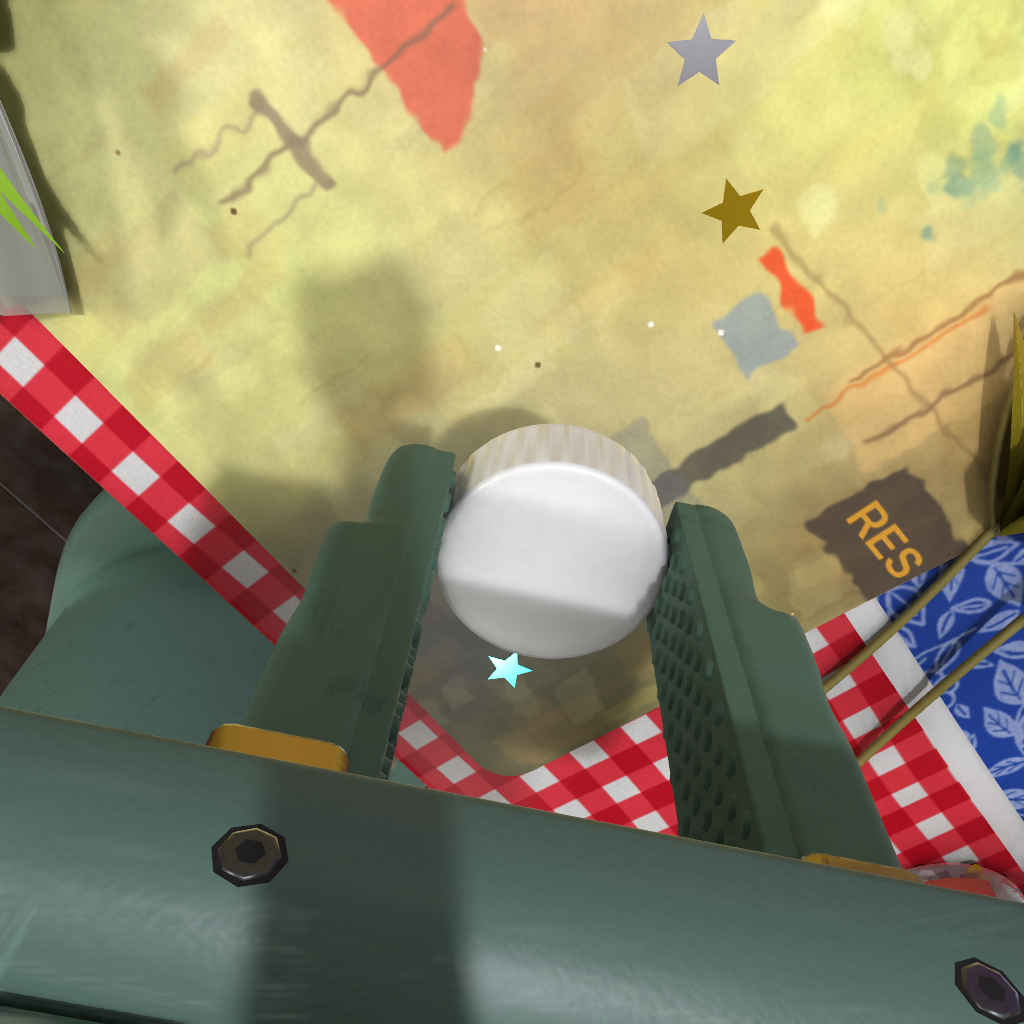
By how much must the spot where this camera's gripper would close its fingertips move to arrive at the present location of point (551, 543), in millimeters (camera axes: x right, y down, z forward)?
(-1, 3, -13)

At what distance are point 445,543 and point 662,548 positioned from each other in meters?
0.03

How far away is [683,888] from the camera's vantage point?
0.203 feet

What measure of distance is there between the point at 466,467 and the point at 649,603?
38 millimetres

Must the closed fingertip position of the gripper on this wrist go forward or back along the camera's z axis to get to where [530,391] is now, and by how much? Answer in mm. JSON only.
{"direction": "forward", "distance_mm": 59}

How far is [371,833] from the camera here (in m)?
0.06

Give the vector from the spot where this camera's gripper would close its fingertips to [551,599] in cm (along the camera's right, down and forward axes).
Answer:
(-0.1, 1.2, -0.7)

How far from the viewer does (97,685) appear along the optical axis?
0.67m

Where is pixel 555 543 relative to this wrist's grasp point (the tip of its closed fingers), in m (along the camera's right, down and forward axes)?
(0.000, 0.003, -0.013)

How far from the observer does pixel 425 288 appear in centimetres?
20.0

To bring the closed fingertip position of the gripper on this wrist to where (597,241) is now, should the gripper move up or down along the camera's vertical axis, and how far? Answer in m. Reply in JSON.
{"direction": "up", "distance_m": 0.062}

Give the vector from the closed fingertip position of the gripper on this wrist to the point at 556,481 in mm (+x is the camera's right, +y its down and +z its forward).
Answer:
(0, -7, -18)

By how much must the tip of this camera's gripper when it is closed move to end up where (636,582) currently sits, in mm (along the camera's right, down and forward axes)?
(13, 9, -10)

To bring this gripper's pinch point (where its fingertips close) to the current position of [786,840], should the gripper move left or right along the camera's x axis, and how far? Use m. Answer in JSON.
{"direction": "right", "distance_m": 0.020}

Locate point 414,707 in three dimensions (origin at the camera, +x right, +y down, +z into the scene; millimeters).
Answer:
(-29, 58, 262)

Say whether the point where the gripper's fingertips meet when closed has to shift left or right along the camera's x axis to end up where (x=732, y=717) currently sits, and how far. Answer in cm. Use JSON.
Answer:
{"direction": "right", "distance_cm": 1.8}

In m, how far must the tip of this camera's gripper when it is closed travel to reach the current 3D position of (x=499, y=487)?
0.02

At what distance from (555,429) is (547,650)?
0.123 ft

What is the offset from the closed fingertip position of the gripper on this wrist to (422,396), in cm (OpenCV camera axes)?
(-2.9, -3.0, 6.0)

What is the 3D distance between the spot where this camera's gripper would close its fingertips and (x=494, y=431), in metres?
0.07
